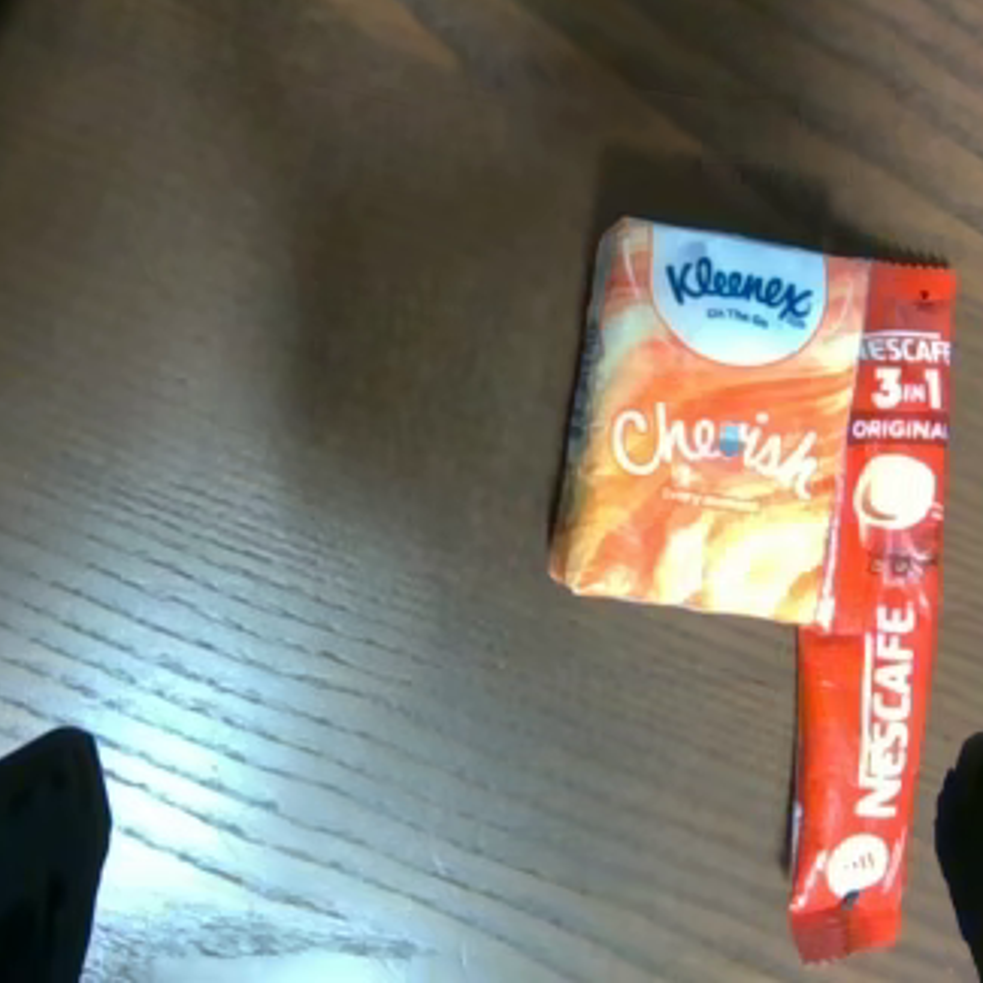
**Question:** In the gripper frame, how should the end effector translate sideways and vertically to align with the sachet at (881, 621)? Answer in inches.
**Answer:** right by 3.2 inches / down by 2.4 inches

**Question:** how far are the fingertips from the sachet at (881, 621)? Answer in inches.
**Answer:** 5.8 inches

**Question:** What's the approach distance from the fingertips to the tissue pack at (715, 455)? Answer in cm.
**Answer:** 9.8 centimeters

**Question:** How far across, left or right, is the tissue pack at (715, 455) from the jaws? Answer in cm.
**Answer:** right by 3.9 centimeters

